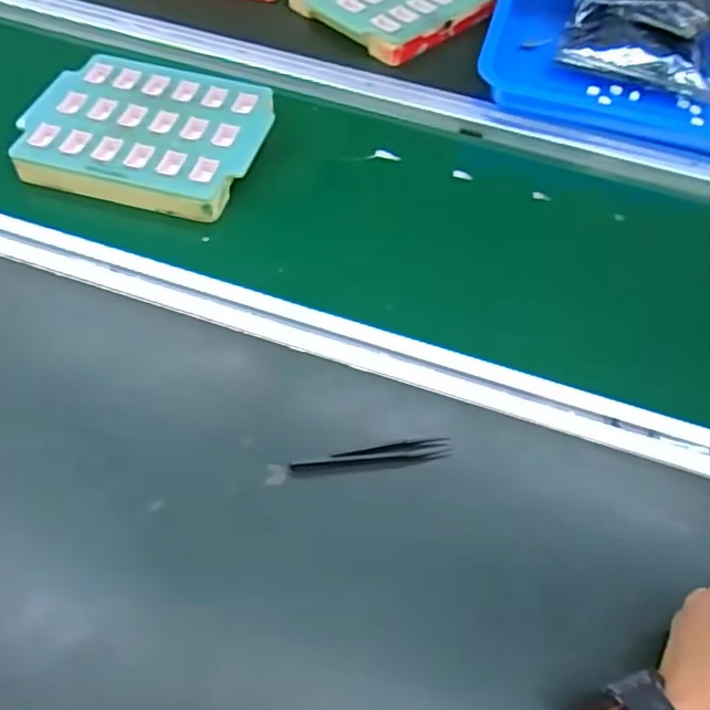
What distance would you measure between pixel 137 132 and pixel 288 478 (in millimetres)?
393

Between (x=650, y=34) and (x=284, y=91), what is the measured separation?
42.3 cm

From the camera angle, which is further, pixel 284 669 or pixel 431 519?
pixel 431 519

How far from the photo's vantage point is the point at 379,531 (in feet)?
1.398

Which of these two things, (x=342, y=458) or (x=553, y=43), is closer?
(x=342, y=458)

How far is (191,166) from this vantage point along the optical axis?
23.65 inches

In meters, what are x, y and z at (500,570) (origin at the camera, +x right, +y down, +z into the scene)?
(0.098, 0.145, 0.427)

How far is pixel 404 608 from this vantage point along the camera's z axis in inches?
16.01

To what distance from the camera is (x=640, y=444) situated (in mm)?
472

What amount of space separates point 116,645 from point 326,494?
0.157 m

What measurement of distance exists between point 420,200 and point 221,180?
0.207 meters

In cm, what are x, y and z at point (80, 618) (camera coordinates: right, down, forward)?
(-16.6, 16.0, 38.0)

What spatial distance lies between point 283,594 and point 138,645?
0.090 meters

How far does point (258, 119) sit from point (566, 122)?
0.335 metres

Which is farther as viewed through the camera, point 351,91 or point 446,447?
point 351,91

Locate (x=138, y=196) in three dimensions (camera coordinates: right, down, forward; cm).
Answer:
(-19.7, -14.4, 58.8)

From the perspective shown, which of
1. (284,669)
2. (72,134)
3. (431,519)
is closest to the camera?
(284,669)

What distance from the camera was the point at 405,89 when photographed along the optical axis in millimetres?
749

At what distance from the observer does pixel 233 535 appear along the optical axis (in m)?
0.414

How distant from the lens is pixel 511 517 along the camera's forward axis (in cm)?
43.9

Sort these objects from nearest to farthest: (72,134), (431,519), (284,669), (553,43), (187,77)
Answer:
(284,669), (431,519), (72,134), (187,77), (553,43)

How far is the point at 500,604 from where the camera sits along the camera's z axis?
419 millimetres

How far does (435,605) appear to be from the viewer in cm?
41.1
